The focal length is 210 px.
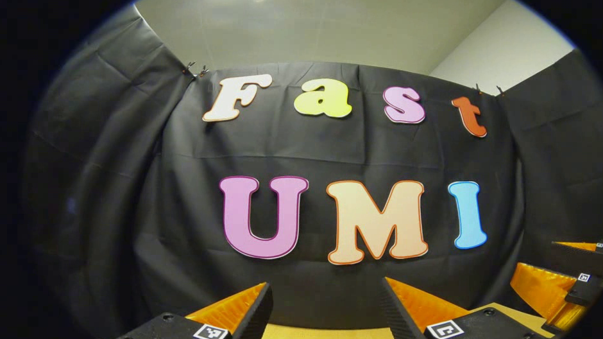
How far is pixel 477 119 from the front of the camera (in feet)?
2.205

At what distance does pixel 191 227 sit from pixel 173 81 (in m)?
0.811

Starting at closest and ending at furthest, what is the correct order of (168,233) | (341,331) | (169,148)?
(341,331)
(168,233)
(169,148)

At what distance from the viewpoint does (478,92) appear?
736 mm

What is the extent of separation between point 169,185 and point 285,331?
29.74 inches

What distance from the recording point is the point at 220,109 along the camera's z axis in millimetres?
835

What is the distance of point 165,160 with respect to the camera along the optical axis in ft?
2.362

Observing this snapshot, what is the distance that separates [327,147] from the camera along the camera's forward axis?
70.6 cm

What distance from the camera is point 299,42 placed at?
1814 millimetres

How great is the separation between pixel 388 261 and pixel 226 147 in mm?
720

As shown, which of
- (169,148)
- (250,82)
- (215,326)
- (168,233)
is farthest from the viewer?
(250,82)

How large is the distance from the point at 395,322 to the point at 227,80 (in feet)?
3.687

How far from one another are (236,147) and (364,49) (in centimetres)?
206.7

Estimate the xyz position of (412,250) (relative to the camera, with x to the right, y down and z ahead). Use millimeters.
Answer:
(350, 286, 531)

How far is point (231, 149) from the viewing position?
0.736 m

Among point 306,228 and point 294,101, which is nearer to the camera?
point 306,228

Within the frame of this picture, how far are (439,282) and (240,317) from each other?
709mm

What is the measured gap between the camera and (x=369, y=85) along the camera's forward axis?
842mm

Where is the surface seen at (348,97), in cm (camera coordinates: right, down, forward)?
(19.0, -35.3, 80.8)

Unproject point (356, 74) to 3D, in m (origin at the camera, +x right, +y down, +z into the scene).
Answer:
(0.248, -0.534, 0.875)

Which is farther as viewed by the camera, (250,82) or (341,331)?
(250,82)

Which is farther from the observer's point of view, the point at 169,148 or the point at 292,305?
the point at 169,148

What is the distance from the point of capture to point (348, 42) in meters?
1.801
